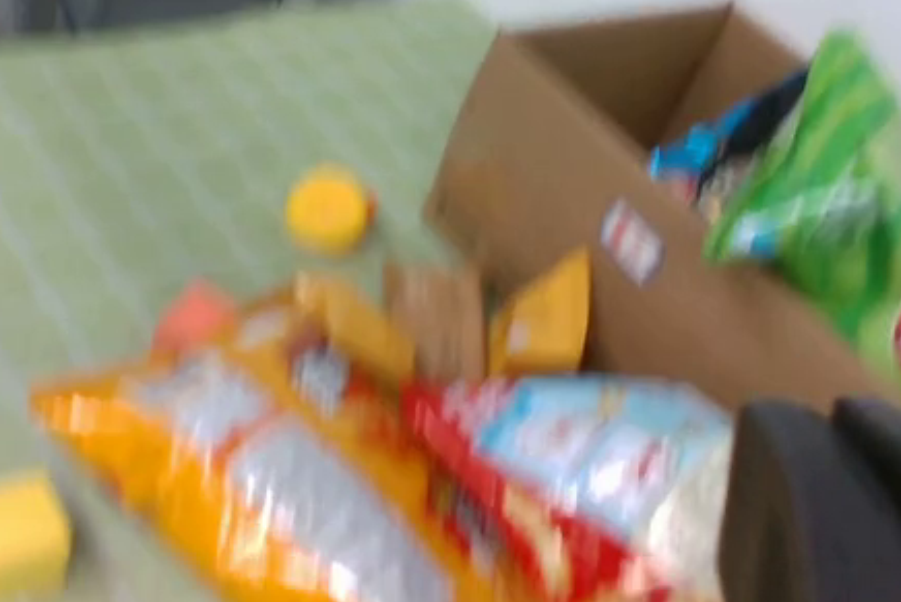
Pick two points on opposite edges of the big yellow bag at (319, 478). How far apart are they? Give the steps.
Real span ≈ 10.8 cm
Edge pixels: (196, 564), (400, 423)
Apparent span = √((400 - 196)² + (564 - 423)²) = 248 px
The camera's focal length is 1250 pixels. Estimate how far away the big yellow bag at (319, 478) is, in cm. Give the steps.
Distance from the camera = focal length × real span / apparent span = 1250 × 10.8 / 248 = 54.4 cm
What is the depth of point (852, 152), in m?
0.551
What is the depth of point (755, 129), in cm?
70.0
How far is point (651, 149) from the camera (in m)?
0.879
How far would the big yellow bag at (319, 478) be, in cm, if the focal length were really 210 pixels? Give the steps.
Distance from the camera = focal length × real span / apparent span = 210 × 10.8 / 248 = 9.1 cm
